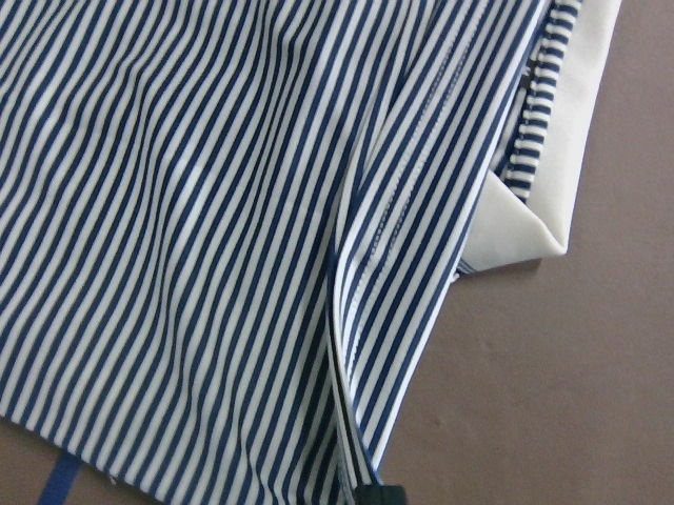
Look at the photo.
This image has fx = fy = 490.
Estimate how far from the lens point [506, 121] is.
A: 20.4 cm
B: 32.9 cm
A

distance camera point [118, 438]
A: 18.3 cm
B: 37.9 cm
A

Find the distance between point [347, 423] and point [4, 348].
A: 13.6 cm
B: 22.8 cm
A

what depth is point [204, 391] at
A: 51.6 cm
B: 30.7 cm
C: 18.3 cm
D: 10.9 cm
C

